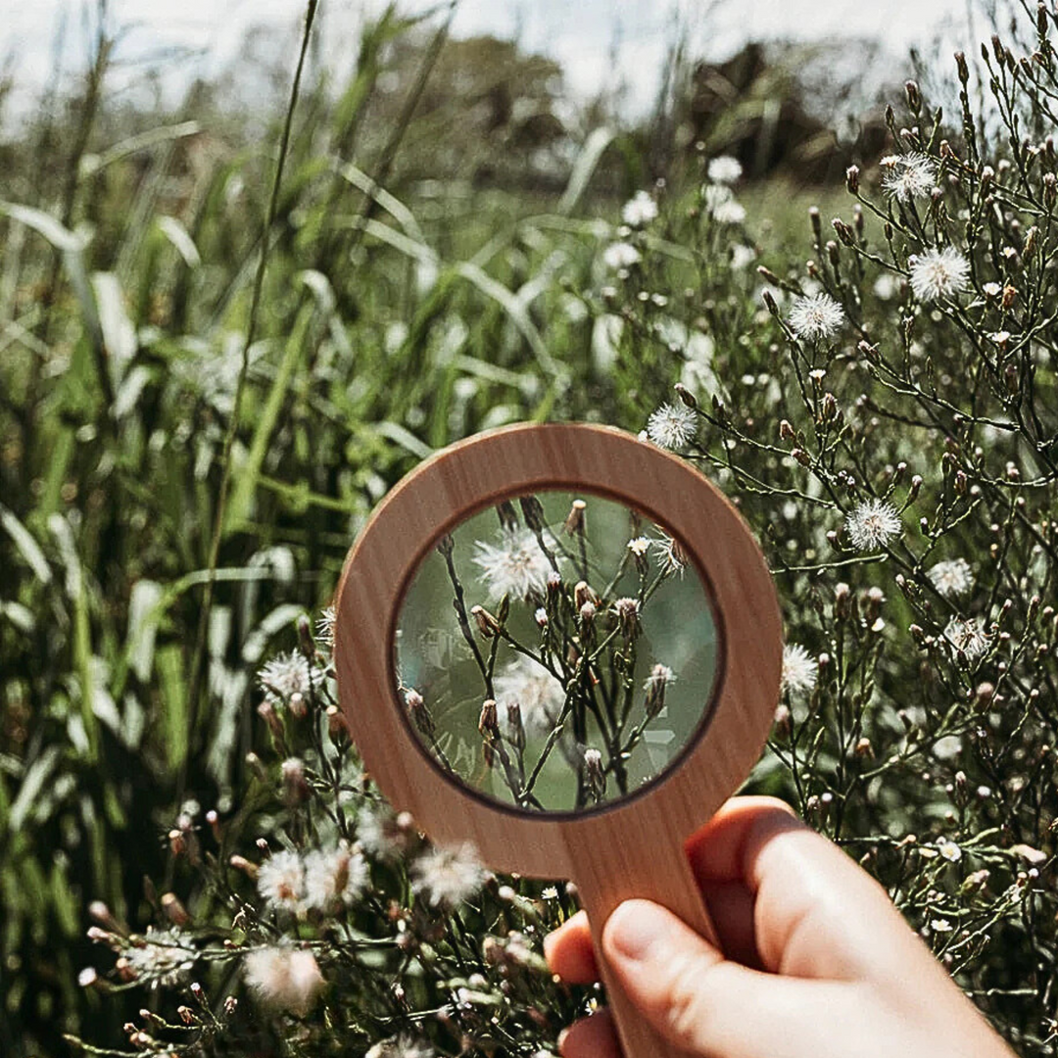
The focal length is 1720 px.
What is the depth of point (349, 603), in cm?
36.0
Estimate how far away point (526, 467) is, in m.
0.36
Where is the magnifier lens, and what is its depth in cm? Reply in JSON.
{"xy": [555, 651], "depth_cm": 39.7}
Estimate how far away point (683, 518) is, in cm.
36.0
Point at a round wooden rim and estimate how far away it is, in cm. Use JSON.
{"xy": [592, 475], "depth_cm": 36.1}
